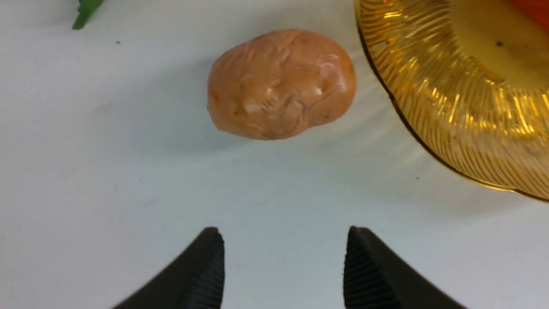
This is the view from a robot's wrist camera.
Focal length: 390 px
Find the true width of the potato at (283, 78).
Options: 2.5 in | 3.6 in
Answer:
2.5 in
How long is the potato at (283, 78) in actual size?
Options: 2.5 in | 3.7 in
Answer:
3.7 in
closer to camera: the amber plate at (456, 52) or the potato at (283, 78)?
Options: the amber plate | the potato
Answer:
the potato
